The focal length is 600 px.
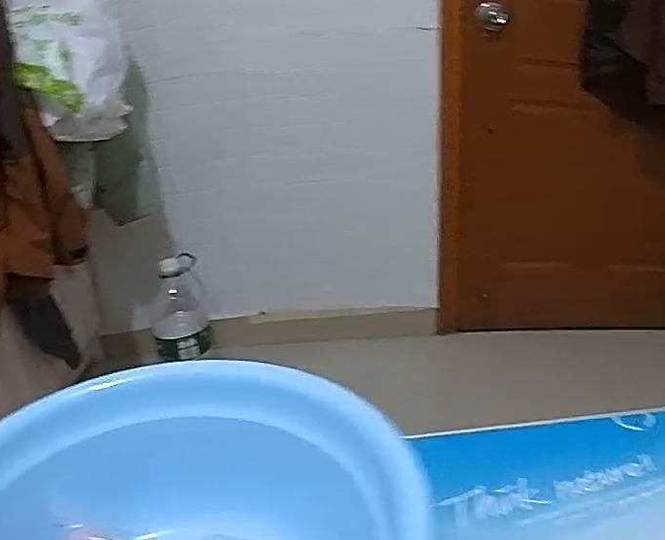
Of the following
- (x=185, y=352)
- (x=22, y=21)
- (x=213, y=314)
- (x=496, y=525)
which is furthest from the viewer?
(x=213, y=314)

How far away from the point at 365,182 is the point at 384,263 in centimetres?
24.1

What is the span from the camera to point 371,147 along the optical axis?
5.121 ft

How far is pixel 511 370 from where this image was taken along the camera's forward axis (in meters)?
1.525

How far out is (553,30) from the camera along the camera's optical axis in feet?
4.617

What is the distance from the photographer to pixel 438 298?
1.693m

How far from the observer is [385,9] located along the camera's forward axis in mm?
1422

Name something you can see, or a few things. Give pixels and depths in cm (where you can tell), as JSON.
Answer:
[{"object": "water bottle", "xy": [178, 321]}, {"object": "light blue basin", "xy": [166, 486], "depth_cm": 32.2}]

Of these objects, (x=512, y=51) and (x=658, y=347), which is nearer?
(x=512, y=51)

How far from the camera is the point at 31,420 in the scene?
304 mm

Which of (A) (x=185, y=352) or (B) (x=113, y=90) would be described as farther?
(A) (x=185, y=352)

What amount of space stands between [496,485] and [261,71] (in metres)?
1.342

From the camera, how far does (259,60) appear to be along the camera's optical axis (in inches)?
58.16

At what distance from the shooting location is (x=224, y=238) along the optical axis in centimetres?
165.9

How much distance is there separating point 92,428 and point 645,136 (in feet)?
5.275

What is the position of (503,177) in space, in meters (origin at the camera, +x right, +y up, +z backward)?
(0.450, 0.262, -1.559)

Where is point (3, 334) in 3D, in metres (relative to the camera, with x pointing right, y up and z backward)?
(-0.709, -0.097, -1.143)

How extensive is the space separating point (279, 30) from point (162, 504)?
53.45 inches
